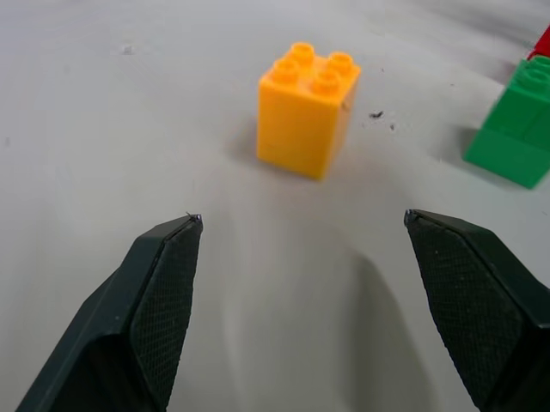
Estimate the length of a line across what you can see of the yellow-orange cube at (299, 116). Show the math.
Real size ≈ 4.5 cm
Edge pixels: (287, 168), (315, 56)
Size in pixels = √((315 − 287)² + (168 − 56)²) = 115 px
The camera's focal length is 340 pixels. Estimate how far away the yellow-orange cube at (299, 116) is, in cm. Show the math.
Distance = focal length × real size / size in pixels = 340 × 4.5 / 115 = 13.3 cm
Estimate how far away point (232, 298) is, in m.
0.106
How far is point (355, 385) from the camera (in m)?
0.091
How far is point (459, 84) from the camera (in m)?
0.202
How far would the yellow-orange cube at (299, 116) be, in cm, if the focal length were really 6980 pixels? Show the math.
Distance = focal length × real size / size in pixels = 6980 × 4.5 / 115 = 273.1 cm
